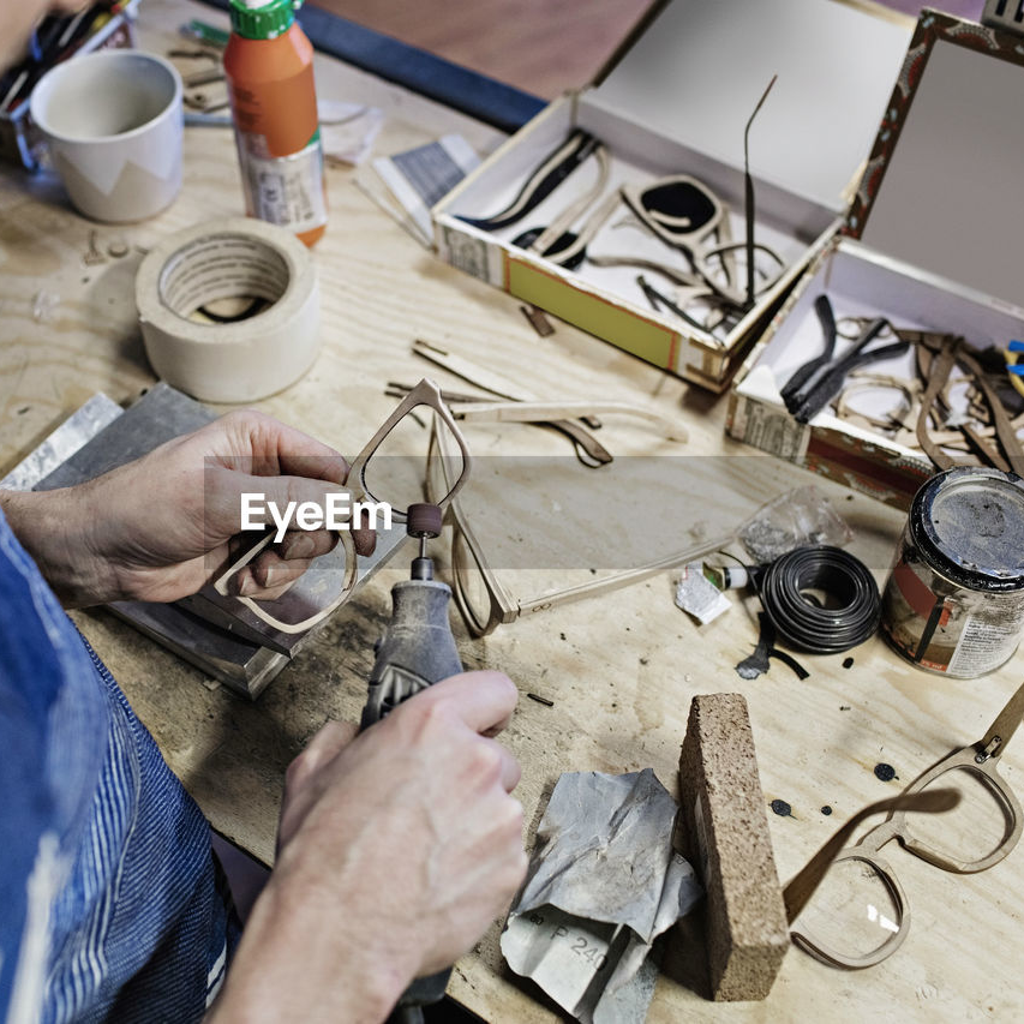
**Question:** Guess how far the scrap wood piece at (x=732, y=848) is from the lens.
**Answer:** 62.5cm

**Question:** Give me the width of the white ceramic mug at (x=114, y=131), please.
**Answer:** 8.6cm

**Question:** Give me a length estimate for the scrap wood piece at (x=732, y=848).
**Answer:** 12.7cm

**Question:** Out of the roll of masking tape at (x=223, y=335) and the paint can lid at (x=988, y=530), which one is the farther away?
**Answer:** The roll of masking tape

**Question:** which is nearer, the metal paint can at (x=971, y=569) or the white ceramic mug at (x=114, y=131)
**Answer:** The metal paint can

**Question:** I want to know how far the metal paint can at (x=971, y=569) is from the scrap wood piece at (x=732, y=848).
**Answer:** 16.5cm

